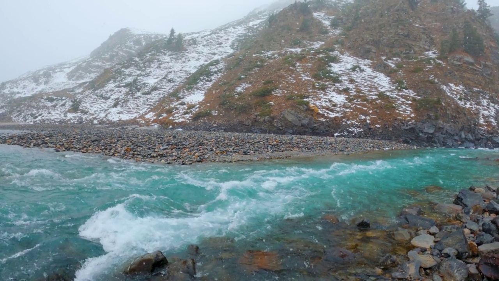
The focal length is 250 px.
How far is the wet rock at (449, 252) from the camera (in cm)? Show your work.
Endpoints: (441, 252), (457, 251)
Physical span ~ 38.8 cm
Span in the image = sqrt((457 - 441)**2 + (252 - 251)**2) = 16 px
Distance from the camera = focal length * physical span / span in the image = 250 * 38.8 / 16 = 606.2 cm
